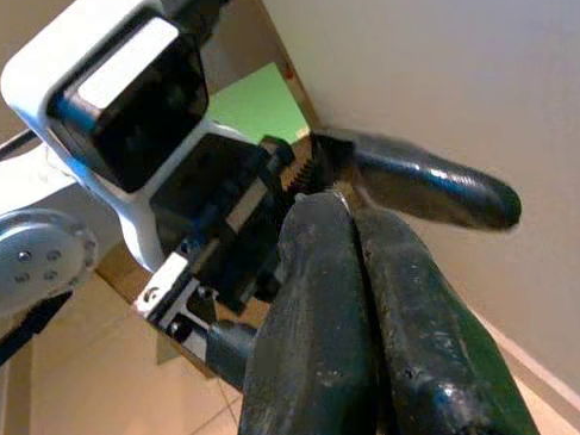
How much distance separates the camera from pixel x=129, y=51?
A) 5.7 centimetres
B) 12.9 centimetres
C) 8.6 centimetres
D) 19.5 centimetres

B

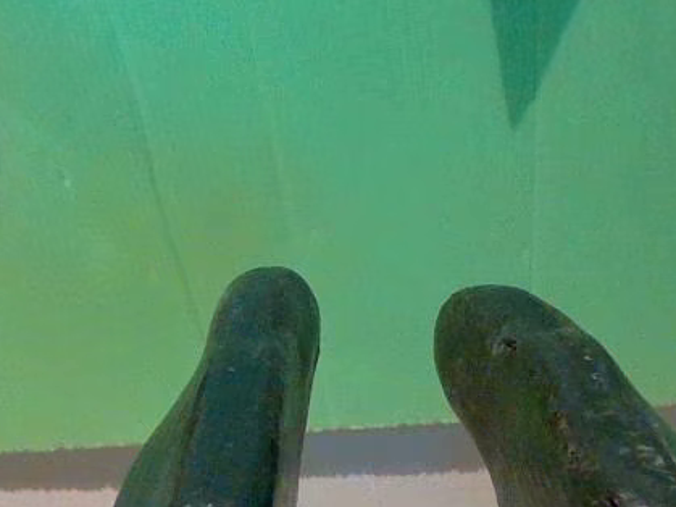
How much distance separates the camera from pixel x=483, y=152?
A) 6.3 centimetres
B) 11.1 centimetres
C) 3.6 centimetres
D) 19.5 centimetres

D

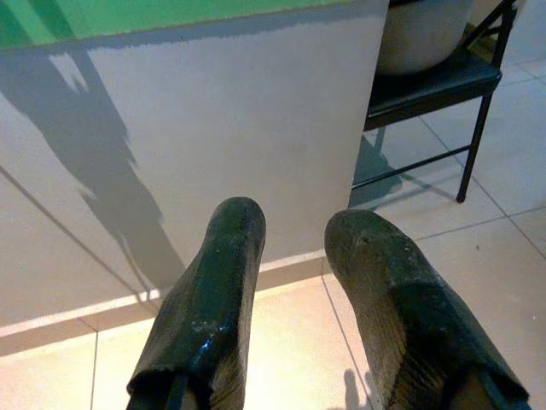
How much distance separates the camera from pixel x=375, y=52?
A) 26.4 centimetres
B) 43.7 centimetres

B

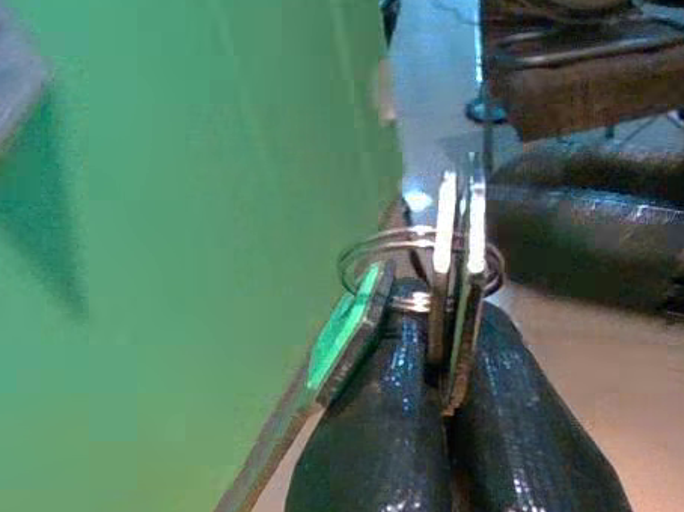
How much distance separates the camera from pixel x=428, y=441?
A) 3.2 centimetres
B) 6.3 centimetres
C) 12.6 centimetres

B

